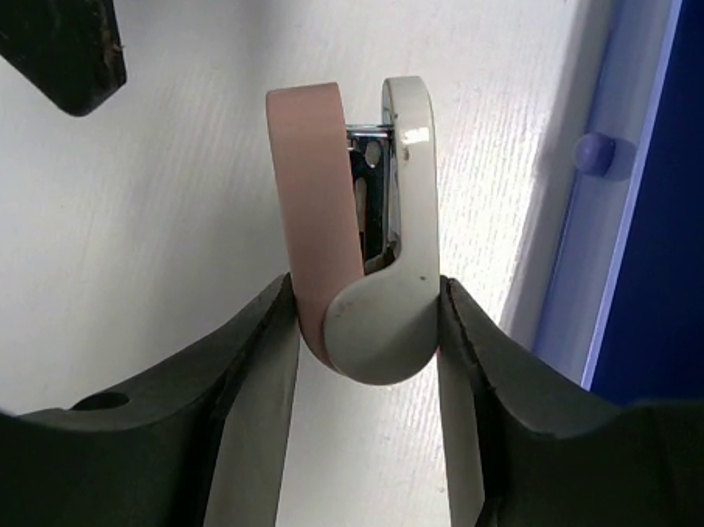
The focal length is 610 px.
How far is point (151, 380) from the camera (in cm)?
8.6
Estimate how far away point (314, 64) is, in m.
0.303
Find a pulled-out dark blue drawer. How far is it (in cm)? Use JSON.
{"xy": [673, 153], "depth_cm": 30.6}
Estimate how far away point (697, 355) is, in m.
0.302
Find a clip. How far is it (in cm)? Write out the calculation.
Position in the image: (356, 185)
Edge pixels: (350, 126), (379, 383)
Size in pixels = √((379 - 350)² + (383 - 126)²) = 259 px
Physical size ≈ 5.6 cm
Distance from the camera = focal length × physical size / size in pixels = 610 × 5.6 / 259 = 13.2 cm
